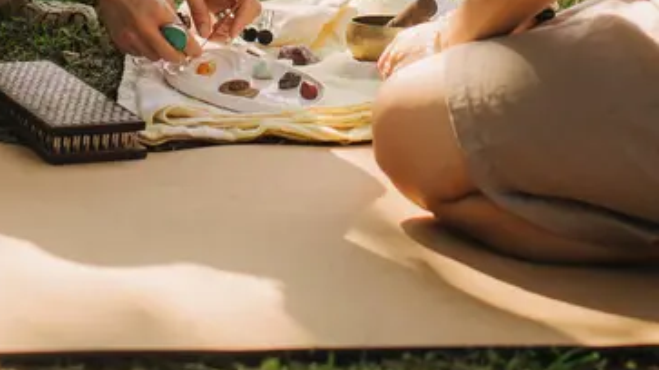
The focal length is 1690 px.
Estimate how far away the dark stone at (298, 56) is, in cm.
360.7
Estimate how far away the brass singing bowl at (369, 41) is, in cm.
361.3
